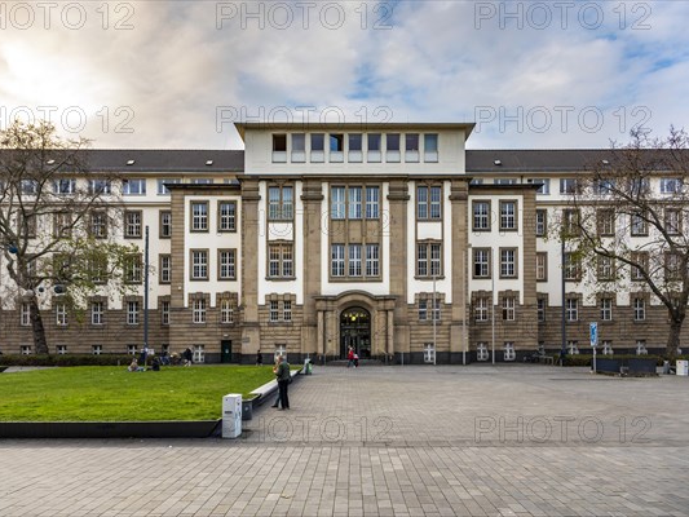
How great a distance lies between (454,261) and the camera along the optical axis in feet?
182

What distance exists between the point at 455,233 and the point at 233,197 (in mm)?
19039

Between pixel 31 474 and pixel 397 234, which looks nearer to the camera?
pixel 31 474

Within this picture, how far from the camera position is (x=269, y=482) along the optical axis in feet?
36.9

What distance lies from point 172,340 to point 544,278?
113ft

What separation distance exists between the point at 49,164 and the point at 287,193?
59.3 ft

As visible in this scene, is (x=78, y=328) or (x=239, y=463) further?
(x=78, y=328)

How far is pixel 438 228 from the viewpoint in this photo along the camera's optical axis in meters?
55.7

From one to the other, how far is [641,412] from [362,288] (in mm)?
35189

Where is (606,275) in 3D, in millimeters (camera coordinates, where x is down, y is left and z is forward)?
(1454, -21856, 56625)

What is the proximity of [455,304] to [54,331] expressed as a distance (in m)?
36.7

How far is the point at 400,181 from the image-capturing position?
183 ft

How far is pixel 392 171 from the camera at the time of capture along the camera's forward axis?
56199 mm

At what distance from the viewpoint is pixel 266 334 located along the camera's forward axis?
54920 millimetres

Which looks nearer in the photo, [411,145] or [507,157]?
[411,145]

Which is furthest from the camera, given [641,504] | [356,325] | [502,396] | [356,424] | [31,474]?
[356,325]

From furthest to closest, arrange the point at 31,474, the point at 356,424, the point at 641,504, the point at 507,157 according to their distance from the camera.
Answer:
the point at 507,157 > the point at 356,424 > the point at 31,474 > the point at 641,504

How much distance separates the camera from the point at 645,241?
64332 millimetres

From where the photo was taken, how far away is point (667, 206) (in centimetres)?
5407

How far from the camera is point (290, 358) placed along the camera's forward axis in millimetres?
54769

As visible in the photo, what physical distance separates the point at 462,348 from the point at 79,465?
44.3m

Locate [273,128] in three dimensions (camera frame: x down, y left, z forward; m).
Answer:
(-10.73, 5.87, 56.05)

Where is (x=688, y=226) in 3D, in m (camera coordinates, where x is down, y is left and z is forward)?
(-2.70, -29.32, 57.99)
